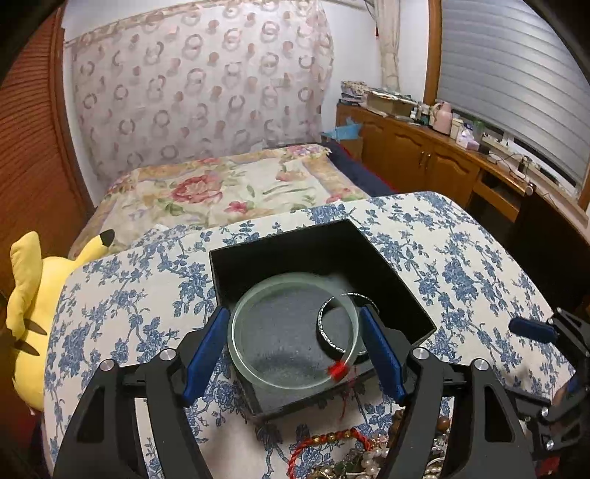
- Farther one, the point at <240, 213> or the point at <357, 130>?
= point at <357, 130>
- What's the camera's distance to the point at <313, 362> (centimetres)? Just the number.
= 14.9
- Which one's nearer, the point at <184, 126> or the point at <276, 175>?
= point at <276, 175>
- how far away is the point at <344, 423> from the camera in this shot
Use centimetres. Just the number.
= 12.8
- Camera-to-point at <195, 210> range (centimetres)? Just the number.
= 80.4
